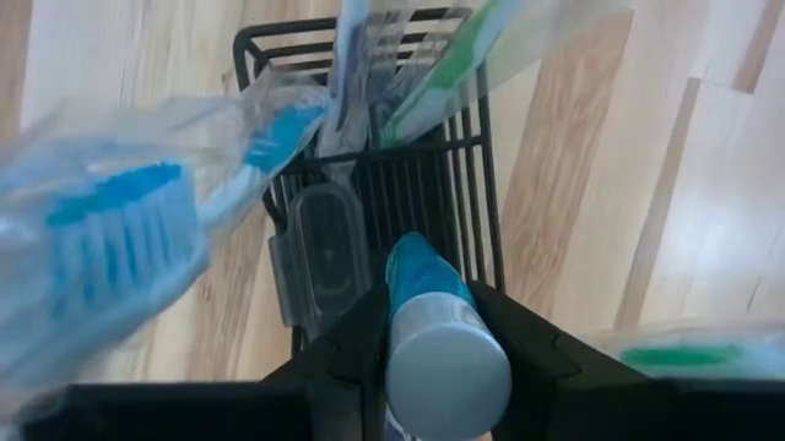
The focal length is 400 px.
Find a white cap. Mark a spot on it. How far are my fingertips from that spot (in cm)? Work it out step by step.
Where the fingertips would meet: pixel (431, 293), depth ≈ 11.0 cm
White cap: pixel (444, 355), depth ≈ 6.8 cm
Forward = object depth - fingertip depth = 6.8 - 11.0 = -4.2 cm
Right of the fingertips ≈ -0.2 cm
Down from the fingertips ≈ 0.3 cm
Distance = √(forward² + right² + down²) = √((-4.2)² + (-0.2)² + 0.3²) = 4.2 cm
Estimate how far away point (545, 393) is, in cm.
6.1
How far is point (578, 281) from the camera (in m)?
0.243
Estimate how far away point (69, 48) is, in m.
0.200
